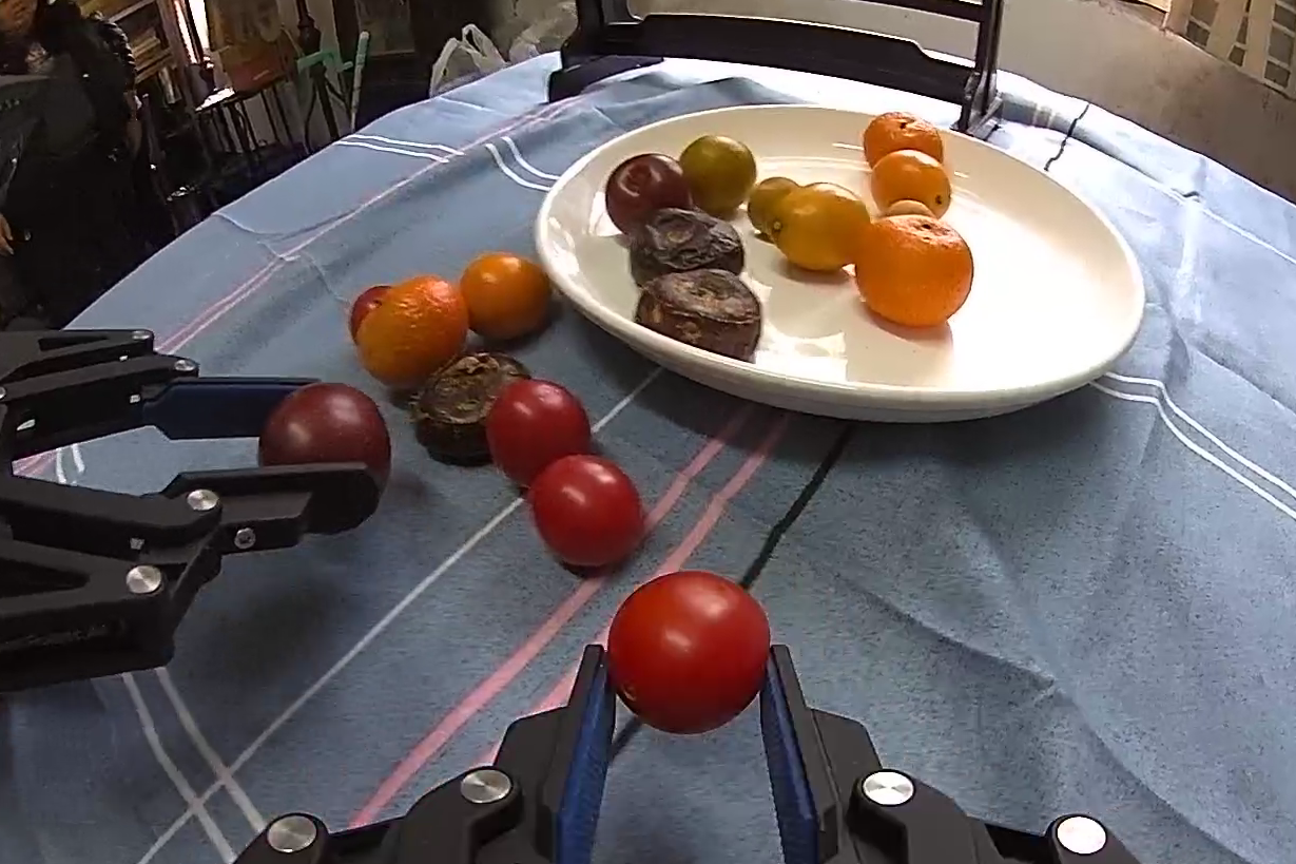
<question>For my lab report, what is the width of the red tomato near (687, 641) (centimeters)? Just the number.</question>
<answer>2.9</answer>
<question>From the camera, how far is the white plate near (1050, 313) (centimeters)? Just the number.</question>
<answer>22.7</answer>
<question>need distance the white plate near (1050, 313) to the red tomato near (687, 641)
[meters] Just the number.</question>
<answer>0.214</answer>
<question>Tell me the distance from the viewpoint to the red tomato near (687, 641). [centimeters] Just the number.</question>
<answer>10.6</answer>
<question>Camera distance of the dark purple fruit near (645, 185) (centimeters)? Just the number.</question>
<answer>24.4</answer>
